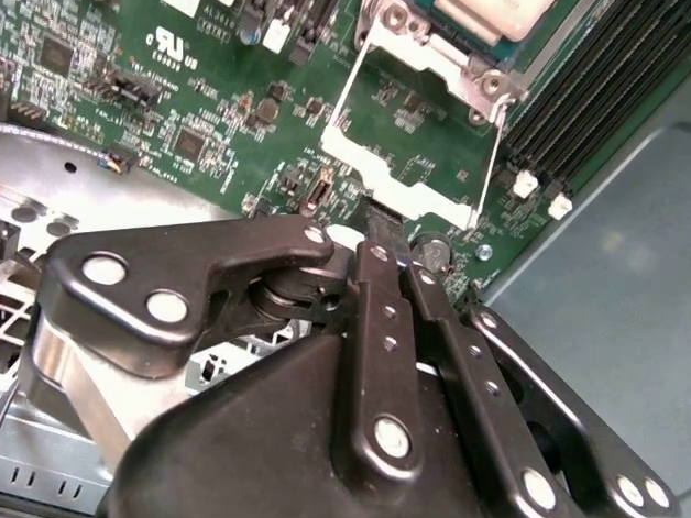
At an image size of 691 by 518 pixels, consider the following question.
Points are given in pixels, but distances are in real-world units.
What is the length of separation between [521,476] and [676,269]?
0.396 feet

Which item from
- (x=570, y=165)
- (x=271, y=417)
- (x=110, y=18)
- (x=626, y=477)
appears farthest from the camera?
(x=570, y=165)

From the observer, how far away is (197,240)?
89 millimetres

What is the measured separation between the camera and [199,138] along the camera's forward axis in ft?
0.614

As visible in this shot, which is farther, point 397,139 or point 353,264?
point 397,139

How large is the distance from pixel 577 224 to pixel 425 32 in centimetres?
10.9

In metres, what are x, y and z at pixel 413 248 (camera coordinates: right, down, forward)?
(0.033, -0.005, 0.212)

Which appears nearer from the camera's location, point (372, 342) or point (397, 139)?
point (372, 342)

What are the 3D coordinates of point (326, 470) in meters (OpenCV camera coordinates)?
(-0.003, 0.030, 0.061)

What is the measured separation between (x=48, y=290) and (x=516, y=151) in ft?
0.574

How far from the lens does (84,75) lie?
0.567 ft

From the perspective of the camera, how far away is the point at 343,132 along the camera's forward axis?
18.6cm

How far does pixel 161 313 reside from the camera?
6.8cm

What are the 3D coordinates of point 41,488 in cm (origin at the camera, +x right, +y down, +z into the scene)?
(-13.1, 9.9, 18.5)

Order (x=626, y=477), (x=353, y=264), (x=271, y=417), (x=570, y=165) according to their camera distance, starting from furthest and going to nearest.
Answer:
(x=570, y=165)
(x=353, y=264)
(x=626, y=477)
(x=271, y=417)

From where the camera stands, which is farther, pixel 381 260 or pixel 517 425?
pixel 381 260

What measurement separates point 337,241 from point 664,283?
0.114 metres

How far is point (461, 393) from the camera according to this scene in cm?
8.5

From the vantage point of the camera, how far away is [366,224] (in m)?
0.147

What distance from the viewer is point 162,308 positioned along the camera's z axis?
6.9cm

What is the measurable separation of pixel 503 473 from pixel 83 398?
0.219 feet

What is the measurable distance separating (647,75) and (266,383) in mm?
192

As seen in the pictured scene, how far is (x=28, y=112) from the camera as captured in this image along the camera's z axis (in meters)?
0.179
